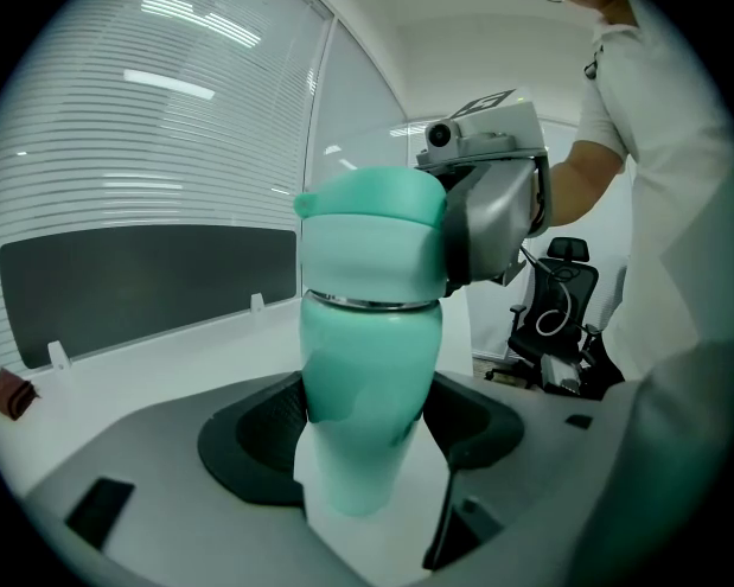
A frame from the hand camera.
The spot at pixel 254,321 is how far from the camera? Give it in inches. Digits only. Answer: 17.1
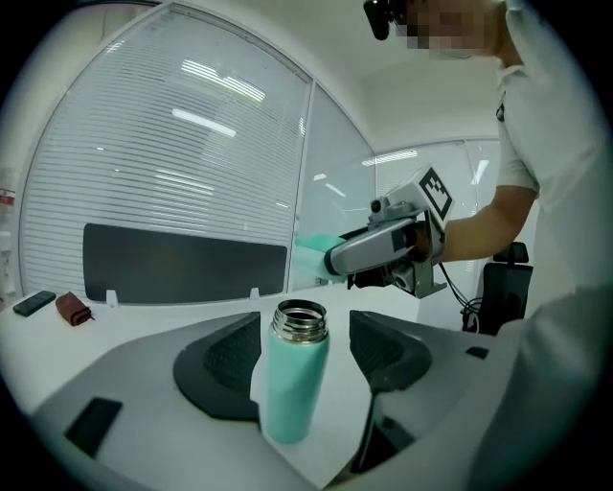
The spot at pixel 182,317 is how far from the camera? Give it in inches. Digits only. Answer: 13.3
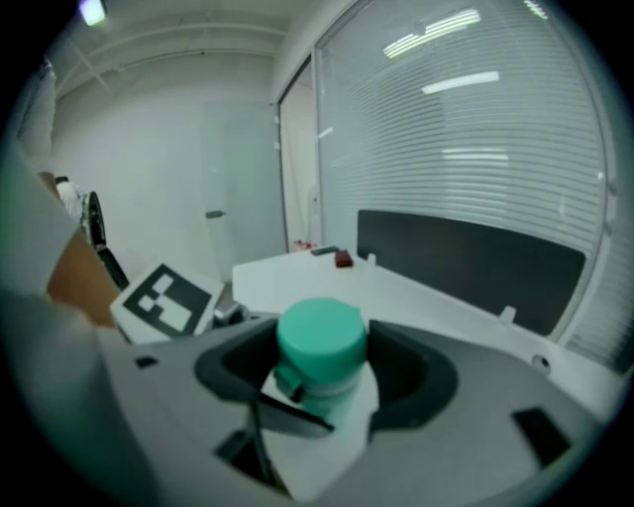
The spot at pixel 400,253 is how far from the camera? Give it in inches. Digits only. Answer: 21.1
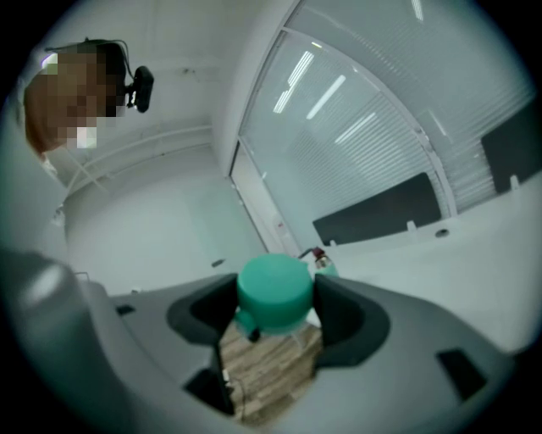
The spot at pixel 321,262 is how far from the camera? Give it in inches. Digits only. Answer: 14.4
